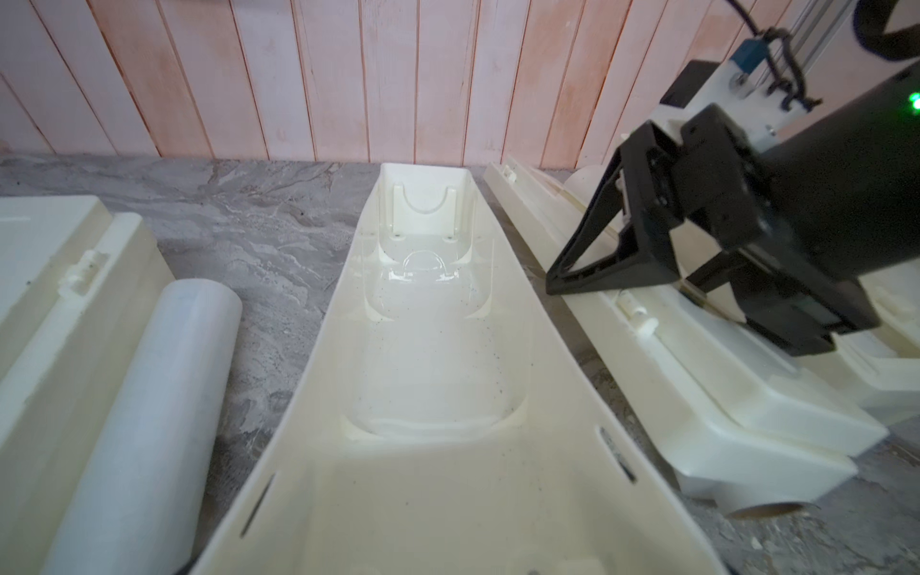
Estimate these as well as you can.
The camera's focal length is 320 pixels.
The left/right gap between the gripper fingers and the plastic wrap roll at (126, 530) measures 13 centimeters to the left.
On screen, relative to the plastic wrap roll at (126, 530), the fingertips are higher.
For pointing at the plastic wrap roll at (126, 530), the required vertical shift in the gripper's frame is down.
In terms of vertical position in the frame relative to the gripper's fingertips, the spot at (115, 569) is further down.
